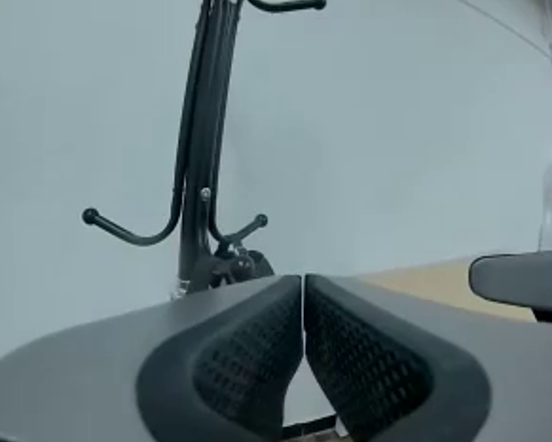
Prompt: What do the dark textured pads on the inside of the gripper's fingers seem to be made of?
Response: Black rubber or plastic

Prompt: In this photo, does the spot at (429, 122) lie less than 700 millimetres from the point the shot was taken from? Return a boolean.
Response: False

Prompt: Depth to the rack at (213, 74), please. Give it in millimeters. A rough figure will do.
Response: 320

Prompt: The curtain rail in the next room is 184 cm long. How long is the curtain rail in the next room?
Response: 184 cm

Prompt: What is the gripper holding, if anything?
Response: Nothing

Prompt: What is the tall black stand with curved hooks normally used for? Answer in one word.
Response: Hanging

